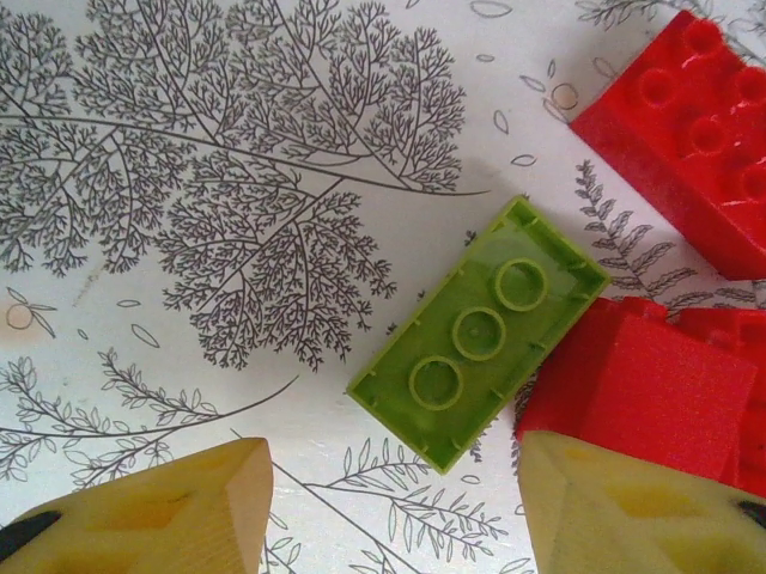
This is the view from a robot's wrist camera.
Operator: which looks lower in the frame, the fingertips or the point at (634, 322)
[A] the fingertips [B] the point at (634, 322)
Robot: A
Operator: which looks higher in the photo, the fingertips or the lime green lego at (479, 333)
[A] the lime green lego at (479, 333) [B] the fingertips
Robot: A
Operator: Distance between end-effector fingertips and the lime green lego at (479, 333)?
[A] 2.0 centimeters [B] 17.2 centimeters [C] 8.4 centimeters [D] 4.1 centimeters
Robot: D
